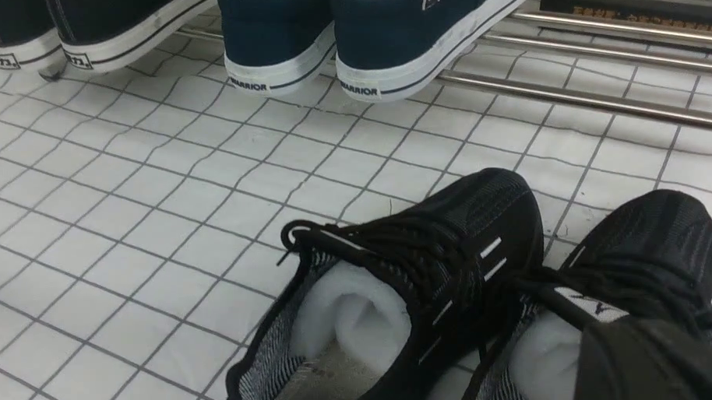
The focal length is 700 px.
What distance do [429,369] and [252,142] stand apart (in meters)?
0.281

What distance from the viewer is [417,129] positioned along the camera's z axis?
1.863 feet

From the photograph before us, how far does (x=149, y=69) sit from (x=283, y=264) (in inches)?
11.81

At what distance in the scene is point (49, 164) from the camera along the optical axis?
1.880 ft

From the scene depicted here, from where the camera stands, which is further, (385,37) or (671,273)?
(385,37)

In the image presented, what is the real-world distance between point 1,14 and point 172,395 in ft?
1.054

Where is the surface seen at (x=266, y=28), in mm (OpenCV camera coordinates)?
(-61, -118, 486)

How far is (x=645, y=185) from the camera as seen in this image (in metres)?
0.496

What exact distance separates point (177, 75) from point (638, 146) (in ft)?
1.315

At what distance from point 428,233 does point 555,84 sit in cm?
27.7

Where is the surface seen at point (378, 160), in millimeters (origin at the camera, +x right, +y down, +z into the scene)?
(17, -30, 537)

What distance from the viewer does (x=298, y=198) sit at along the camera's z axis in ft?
1.666

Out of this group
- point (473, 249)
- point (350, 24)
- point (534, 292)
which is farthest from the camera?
point (350, 24)

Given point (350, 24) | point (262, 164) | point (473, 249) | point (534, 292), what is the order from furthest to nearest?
point (262, 164)
point (350, 24)
point (473, 249)
point (534, 292)

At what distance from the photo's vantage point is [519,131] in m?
0.556

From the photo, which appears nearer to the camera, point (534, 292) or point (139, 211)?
point (534, 292)

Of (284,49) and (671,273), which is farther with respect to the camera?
(284,49)

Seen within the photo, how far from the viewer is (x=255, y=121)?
585 millimetres

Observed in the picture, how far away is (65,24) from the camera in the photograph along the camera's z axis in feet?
1.730

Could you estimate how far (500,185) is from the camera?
0.441m

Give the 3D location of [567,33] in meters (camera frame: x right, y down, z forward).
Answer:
(0.184, -0.145, 0.623)

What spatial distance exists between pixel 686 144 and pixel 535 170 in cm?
11.1

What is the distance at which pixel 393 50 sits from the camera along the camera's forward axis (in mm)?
457
